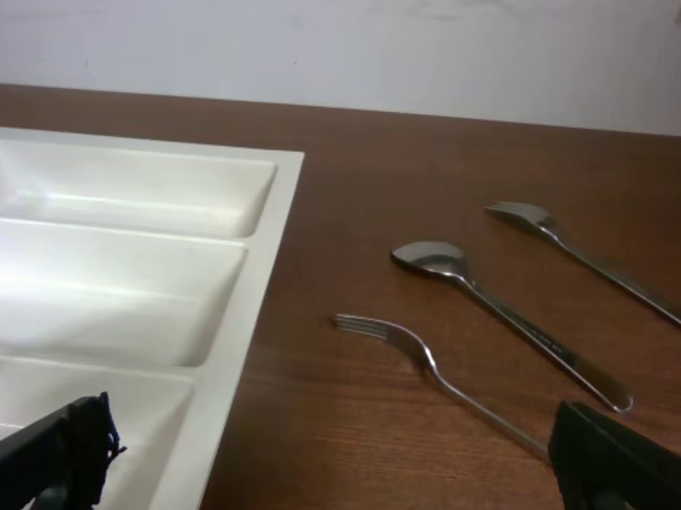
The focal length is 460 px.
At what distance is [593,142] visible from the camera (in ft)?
1.816

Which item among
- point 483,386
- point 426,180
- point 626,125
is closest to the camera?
point 483,386

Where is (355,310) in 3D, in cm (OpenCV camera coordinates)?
(1.0, 3.9, 32.3)

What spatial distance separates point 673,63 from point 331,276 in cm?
49.1

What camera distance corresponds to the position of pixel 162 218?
0.385 metres

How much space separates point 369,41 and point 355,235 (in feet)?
0.918

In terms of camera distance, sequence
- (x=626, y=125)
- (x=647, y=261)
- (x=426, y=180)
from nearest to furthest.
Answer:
(x=647, y=261) → (x=426, y=180) → (x=626, y=125)

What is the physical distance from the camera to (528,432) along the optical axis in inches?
10.24

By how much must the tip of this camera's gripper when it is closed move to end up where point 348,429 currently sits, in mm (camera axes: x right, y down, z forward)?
(7, 62, 160)

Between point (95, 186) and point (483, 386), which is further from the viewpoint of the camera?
point (95, 186)

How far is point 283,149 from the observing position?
1.642 ft

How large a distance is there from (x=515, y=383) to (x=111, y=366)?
9.02 inches

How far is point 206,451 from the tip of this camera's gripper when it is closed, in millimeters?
118

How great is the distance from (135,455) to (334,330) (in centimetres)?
13.6

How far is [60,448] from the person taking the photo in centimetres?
7.6

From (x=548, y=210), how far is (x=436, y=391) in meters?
0.244

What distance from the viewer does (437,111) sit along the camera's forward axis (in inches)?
23.09

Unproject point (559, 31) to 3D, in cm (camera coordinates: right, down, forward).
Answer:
(24.7, -25.2, 52.1)

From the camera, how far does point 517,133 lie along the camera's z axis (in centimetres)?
56.0

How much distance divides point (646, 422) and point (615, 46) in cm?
44.4

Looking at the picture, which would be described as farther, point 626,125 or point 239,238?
point 626,125

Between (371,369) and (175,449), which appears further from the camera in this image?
(371,369)

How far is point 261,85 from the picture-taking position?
0.578 metres

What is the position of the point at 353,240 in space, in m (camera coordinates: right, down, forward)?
(0.011, -0.012, 0.384)

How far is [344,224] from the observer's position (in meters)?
0.401

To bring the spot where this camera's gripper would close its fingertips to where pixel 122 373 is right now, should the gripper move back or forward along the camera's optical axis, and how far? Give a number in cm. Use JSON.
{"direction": "forward", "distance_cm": 12.2}

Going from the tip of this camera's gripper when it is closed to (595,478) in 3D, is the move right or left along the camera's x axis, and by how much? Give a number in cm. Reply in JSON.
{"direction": "right", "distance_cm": 4.7}
